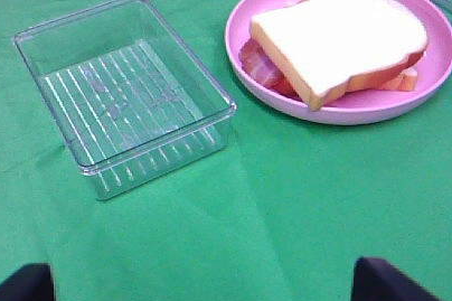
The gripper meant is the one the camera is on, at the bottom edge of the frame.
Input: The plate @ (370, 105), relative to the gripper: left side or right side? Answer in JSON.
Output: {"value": "right"}
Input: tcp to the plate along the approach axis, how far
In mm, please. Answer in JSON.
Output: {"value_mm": 366}
